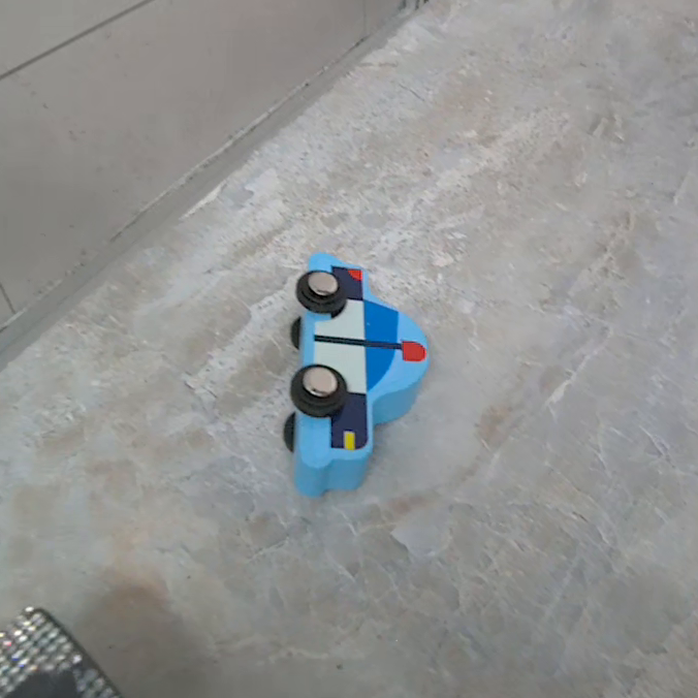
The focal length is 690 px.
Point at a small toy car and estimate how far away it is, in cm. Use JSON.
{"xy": [365, 354], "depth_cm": 21.4}
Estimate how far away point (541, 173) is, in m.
0.314
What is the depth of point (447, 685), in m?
0.169
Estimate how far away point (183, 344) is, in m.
0.237
